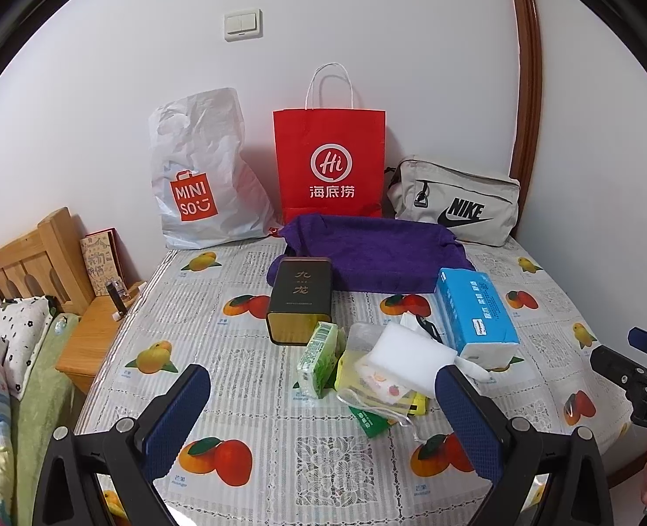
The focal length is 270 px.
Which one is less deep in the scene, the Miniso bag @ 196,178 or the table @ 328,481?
the table

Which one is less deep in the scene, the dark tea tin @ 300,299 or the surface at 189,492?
the surface at 189,492

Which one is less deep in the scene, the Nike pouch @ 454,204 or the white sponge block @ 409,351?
the white sponge block

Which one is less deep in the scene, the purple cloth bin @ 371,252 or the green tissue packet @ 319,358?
the green tissue packet

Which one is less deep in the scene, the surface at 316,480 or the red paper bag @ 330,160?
the surface at 316,480

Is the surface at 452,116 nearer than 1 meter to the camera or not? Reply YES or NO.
YES

